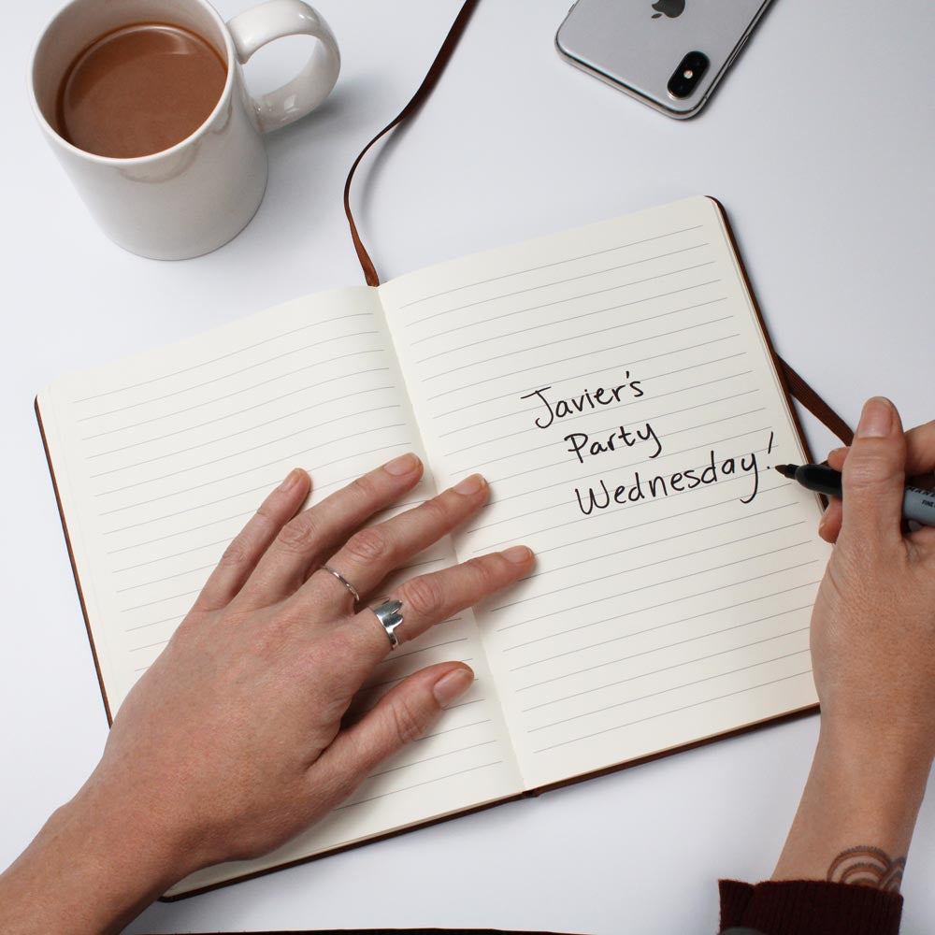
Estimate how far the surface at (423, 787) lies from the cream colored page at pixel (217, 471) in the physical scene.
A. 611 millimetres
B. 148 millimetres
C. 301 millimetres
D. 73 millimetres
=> B
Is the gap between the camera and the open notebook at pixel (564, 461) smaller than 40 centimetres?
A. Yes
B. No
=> B
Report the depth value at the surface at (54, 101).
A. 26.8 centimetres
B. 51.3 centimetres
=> B
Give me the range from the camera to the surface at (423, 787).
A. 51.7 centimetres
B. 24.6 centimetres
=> A
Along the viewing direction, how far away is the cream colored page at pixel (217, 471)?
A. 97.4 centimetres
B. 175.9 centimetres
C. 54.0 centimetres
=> C
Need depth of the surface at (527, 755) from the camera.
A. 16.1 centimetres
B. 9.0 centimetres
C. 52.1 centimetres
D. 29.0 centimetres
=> C
